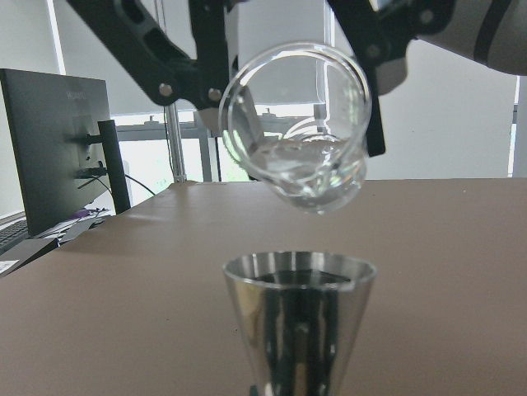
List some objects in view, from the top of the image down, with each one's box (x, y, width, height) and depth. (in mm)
black computer monitor: [0, 69, 110, 167], 812 mm
black keyboard: [0, 219, 29, 34], 1066 mm
silver metal cup: [223, 252, 153, 144], 168 mm

